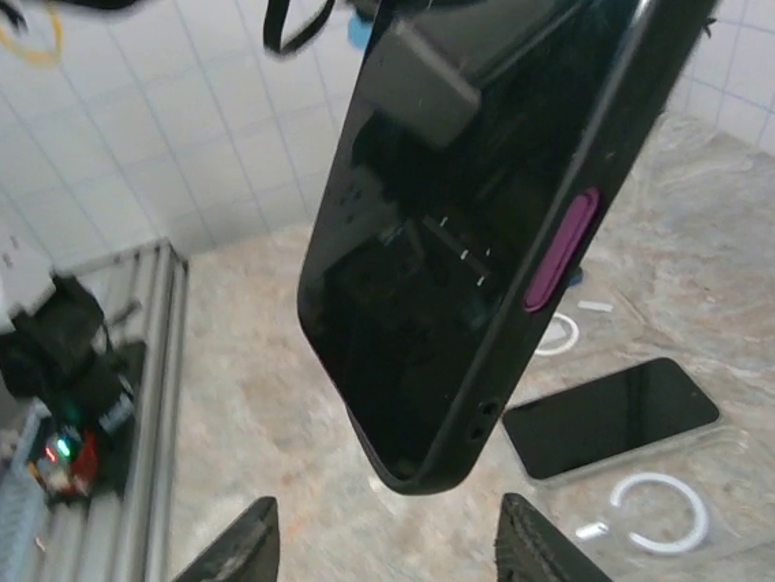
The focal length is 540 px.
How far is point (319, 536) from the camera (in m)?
0.383
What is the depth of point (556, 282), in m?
0.078
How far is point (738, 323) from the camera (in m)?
0.444
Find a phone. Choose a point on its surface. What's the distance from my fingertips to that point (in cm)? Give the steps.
Where the fingertips would meet: pixel (390, 524), depth ≈ 9.5 cm
Phone: pixel (633, 409), depth ≈ 39.5 cm
Ahead = object depth - fingertip depth = 39.5 - 9.5 = 30.0 cm
Right of the fingertips ≈ 18.7 cm
Down from the fingertips ≈ 2.5 cm
Total distance = √(ahead² + right² + down²) = √(30.0² + 18.7² + 2.5²) = 35.4 cm
